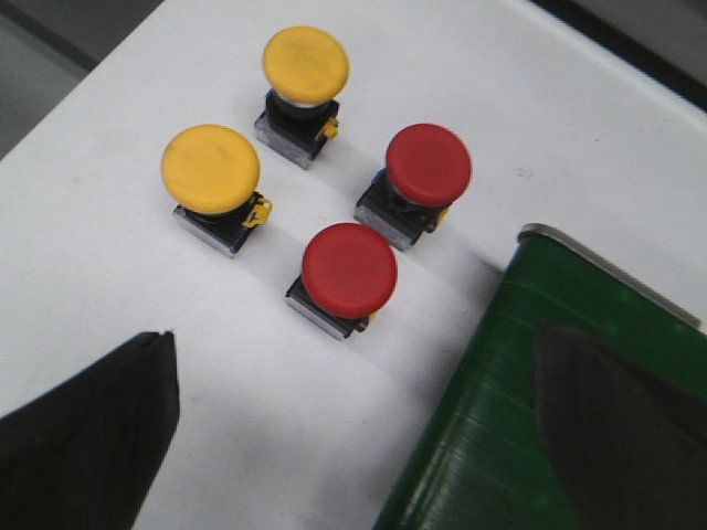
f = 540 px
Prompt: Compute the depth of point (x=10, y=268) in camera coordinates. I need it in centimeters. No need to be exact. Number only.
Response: 26

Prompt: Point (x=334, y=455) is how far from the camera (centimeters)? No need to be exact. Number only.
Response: 26

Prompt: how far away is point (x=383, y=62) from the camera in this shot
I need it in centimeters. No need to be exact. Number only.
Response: 33

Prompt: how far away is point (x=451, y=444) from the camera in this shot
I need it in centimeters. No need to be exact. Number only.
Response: 20

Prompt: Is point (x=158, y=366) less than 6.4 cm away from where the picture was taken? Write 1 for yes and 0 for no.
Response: 0

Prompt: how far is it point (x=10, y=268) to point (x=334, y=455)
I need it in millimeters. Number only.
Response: 179

